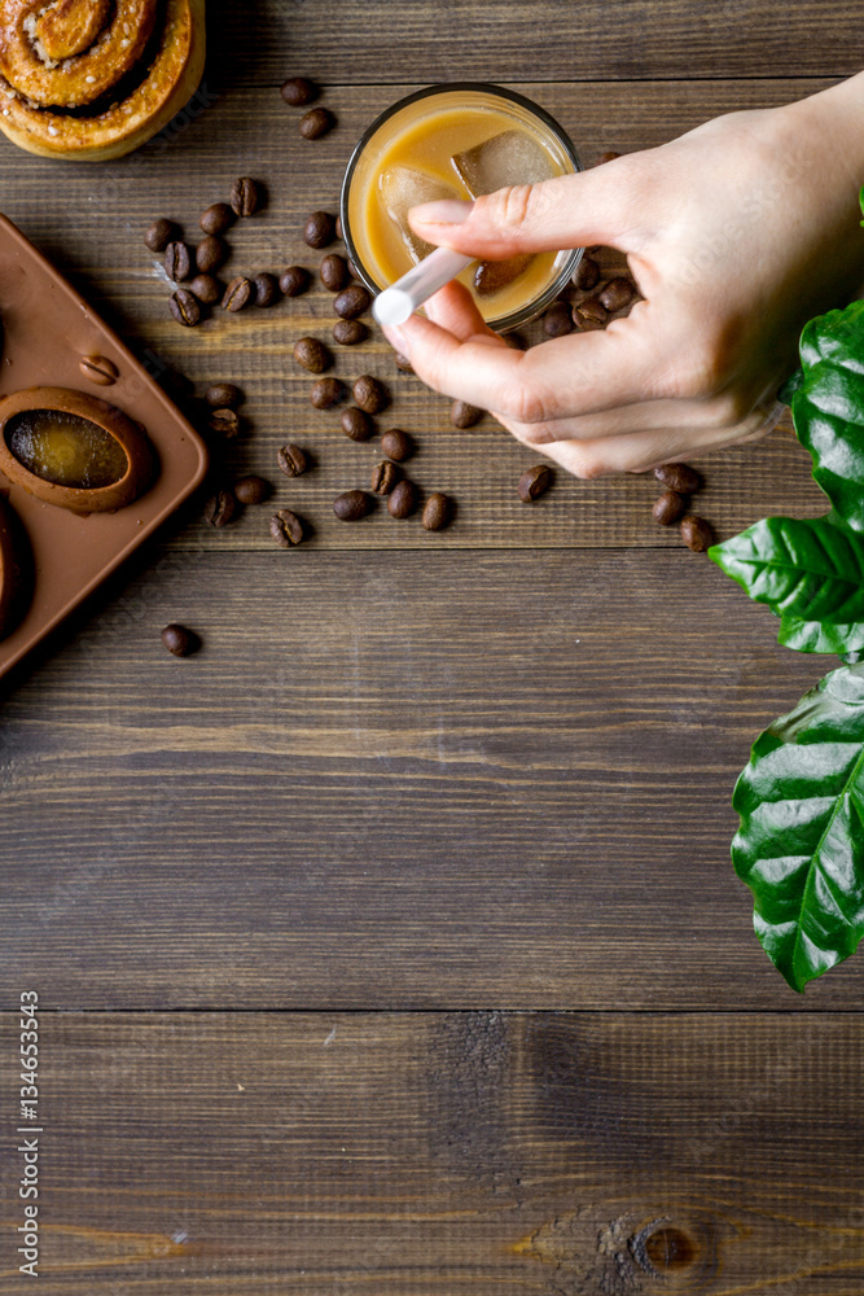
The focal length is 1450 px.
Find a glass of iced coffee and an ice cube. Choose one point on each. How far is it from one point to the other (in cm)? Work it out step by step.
Glass of iced coffee: pixel (455, 167), depth ≈ 48.1 cm
Ice cube: pixel (503, 163), depth ≈ 47.8 cm
Offset across the image ≈ 1.6 cm
Depth offset = 48.1 - 47.8 = 0.3 cm
Straight-line distance = sqrt(offset across the image^2 + depth offset^2) = sqrt(1.6^2 + 0.3^2) = 1.6 cm
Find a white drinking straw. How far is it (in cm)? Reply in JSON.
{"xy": [419, 285], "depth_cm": 40.8}
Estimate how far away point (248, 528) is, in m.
0.53
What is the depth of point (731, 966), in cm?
52.4
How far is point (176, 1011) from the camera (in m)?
0.53
